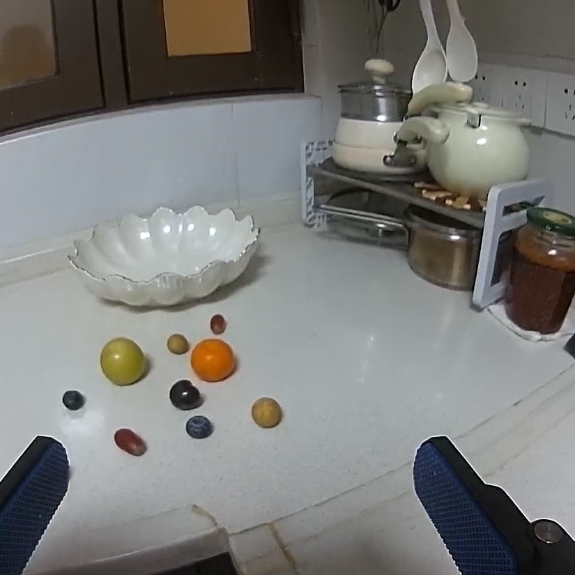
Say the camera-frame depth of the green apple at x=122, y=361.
42.7 centimeters
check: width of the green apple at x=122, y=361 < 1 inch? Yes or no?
no
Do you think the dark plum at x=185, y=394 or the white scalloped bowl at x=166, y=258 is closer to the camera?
the dark plum
